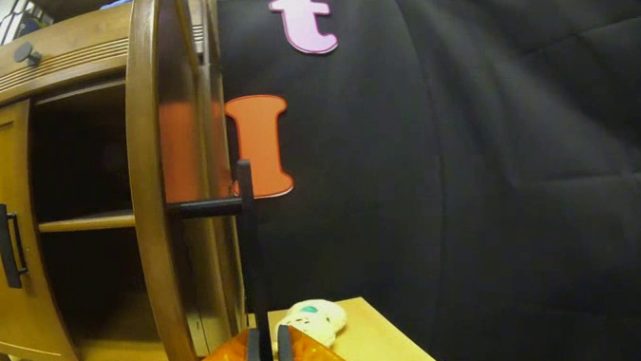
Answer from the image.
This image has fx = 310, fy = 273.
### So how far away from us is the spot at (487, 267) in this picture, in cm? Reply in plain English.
The camera is separated from the spot at (487, 267) by 78.5 cm.

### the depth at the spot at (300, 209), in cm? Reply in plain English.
The camera is separated from the spot at (300, 209) by 89.9 cm.

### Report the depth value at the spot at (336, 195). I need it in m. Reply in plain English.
In this image, the depth of the spot at (336, 195) is roughly 0.921 m.

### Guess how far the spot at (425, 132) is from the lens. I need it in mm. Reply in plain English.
The z-distance from the camera to the spot at (425, 132) is 966 mm.

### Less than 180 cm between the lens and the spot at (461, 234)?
Yep

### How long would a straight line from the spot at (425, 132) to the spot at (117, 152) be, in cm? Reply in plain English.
The distance from the spot at (425, 132) to the spot at (117, 152) is 92.8 cm.

